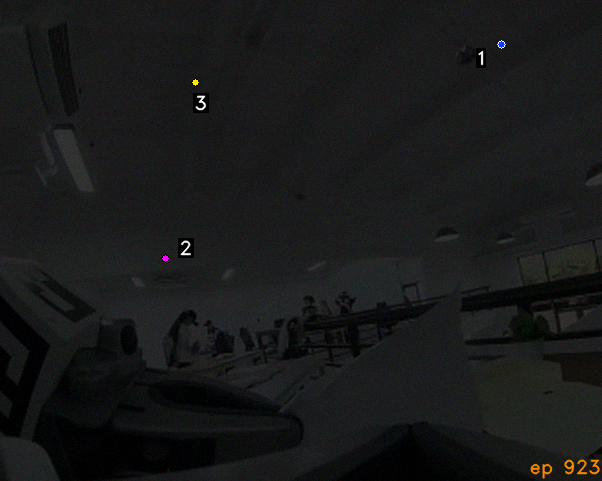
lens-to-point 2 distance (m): 4.80
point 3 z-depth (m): 2.80
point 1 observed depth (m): 2.22
